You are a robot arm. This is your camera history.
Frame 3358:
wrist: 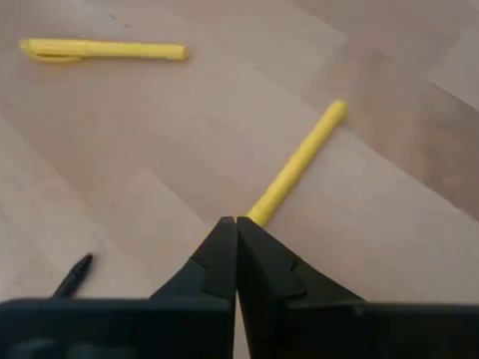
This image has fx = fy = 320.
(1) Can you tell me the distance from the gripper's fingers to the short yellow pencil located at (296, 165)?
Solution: ~89 mm.
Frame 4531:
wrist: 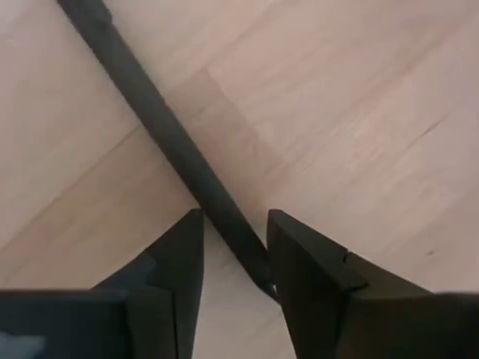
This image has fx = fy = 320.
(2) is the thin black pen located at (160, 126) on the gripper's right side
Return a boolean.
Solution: False
